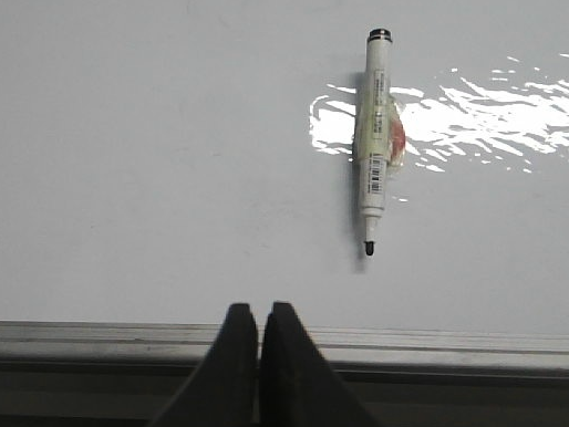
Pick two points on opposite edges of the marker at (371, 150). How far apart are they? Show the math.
Real span ≈ 13.5 cm
Endpoints: (365, 249), (380, 29)
Span in the image = √((380 - 365)² + (249 - 29)²) = 221 px
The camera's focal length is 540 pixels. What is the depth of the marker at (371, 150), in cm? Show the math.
Depth = focal length · real span / span in the image = 540 · 13.5 / 221 = 33.0 cm
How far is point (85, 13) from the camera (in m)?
0.383
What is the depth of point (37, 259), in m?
0.319
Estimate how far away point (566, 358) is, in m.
0.292
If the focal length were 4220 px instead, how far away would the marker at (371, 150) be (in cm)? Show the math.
Depth = focal length · real span / span in the image = 4220 · 13.5 / 221 = 257.8 cm
